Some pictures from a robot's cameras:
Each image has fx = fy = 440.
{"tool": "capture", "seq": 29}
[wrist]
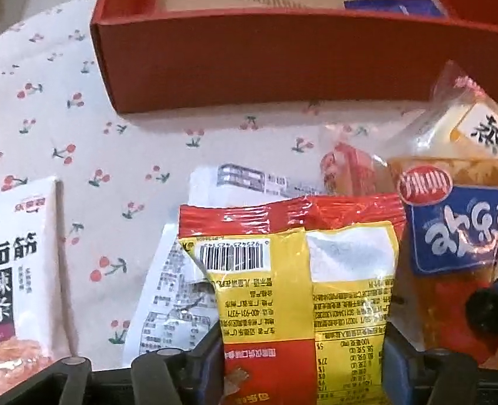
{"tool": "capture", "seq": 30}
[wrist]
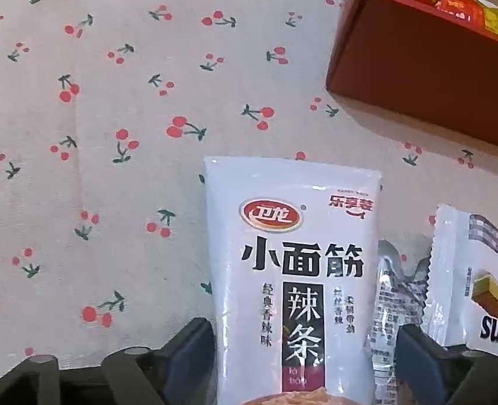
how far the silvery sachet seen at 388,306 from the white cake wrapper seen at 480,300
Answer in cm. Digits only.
3.6
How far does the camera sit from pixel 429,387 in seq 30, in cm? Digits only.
10.3
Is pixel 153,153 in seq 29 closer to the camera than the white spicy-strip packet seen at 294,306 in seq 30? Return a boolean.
false
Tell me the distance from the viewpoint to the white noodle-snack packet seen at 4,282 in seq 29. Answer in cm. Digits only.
18.6
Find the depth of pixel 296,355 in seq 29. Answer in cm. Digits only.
12.5
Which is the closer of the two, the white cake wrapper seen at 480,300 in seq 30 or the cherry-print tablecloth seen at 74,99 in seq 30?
white cake wrapper
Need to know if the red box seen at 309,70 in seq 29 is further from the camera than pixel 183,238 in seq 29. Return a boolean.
true
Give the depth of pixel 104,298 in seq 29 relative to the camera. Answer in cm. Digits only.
19.9
